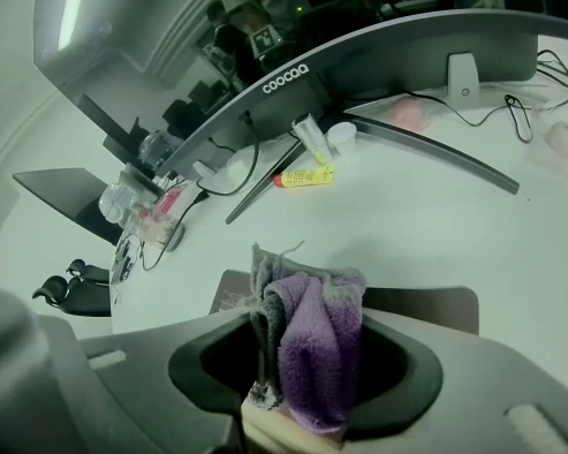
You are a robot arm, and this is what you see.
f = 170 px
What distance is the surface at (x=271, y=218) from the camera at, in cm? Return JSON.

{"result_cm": 21.2}

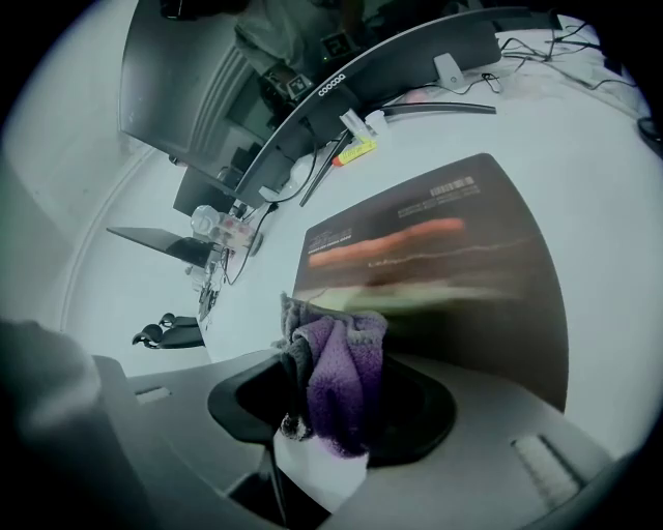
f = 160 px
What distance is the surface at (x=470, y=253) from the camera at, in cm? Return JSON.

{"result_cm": 8.2}

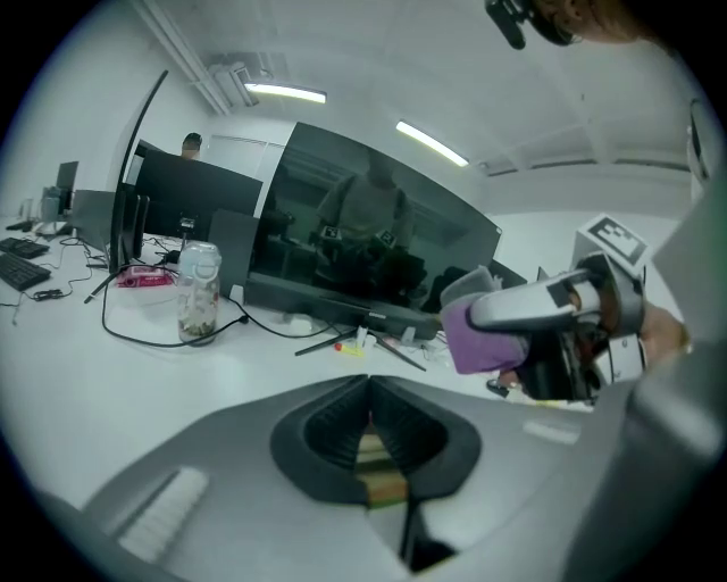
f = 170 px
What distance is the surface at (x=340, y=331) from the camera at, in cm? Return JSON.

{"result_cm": 49.3}

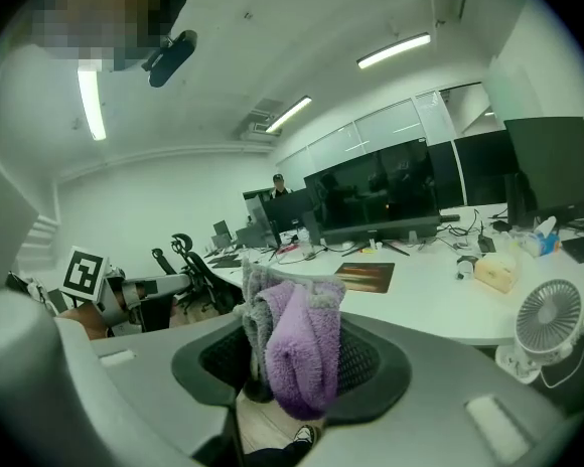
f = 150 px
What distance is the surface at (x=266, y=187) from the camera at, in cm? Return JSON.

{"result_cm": 417.8}

